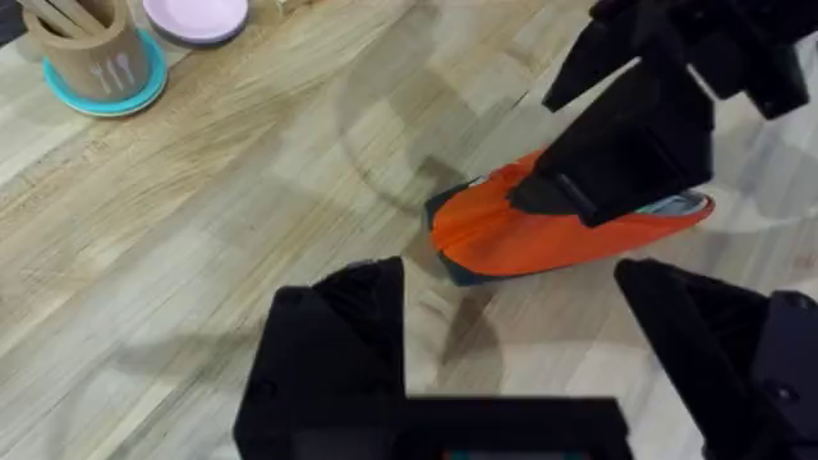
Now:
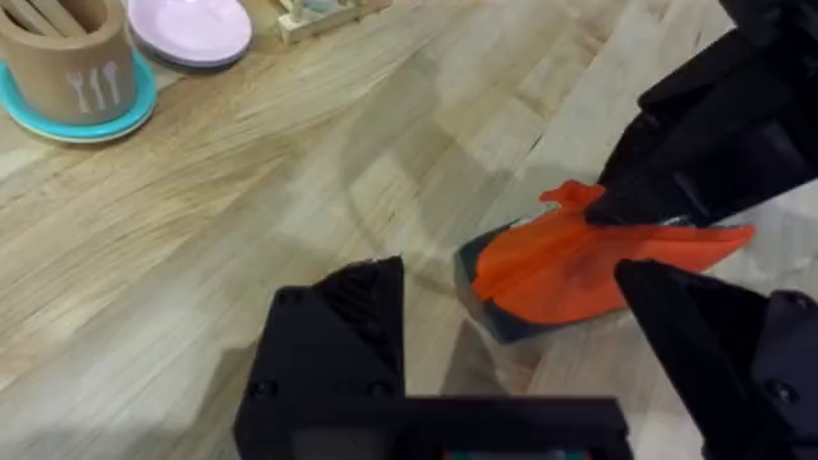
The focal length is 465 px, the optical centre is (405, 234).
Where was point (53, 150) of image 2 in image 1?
[90, 122]
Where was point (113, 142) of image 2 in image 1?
[134, 114]
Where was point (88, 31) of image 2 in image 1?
[105, 27]
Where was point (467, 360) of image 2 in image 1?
[422, 296]
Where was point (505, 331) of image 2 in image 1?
[457, 277]
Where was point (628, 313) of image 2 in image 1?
[588, 261]
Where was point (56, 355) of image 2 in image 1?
[100, 280]
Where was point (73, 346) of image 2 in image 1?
[111, 274]
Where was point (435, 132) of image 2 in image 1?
[417, 92]
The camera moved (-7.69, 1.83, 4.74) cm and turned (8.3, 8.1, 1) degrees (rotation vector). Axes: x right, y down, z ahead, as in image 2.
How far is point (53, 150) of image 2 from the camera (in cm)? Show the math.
Same point in image 1: (90, 122)
Lens distortion: small
Corrected for the turn = (90, 122) rotated by (-8.3, -8.1, -1) degrees = (-9, 189)
Parallax in x = -9 - 53 = -62 px
Pixels from centre = -9 - 405 = -414 px
Depth = (focal length * move right - pixels from centre * move ahead) / parallax = (465 * (-7.69) - (-414) * 4.74) / (-62) = (-3575.85 - (-1962.36)) / (-62) = -1613.49 / (-62) = 26.0 cm
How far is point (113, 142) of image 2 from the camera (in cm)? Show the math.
Same point in image 1: (134, 114)
Lens distortion: small
Corrected for the turn = (134, 114) rotated by (-8.3, -8.1, -1) degrees = (45, 181)
Parallax in x = 45 - 113 = -68 px
Pixels from centre = 45 - 405 = -360 px
Depth = (focal length * move right - pixels from centre * move ahead) / parallax = (465 * (-7.69) - (-360) * 4.74) / (-68) = (-3575.85 - (-1706.4)) / (-68) = -1869.45 / (-68) = 27.5 cm
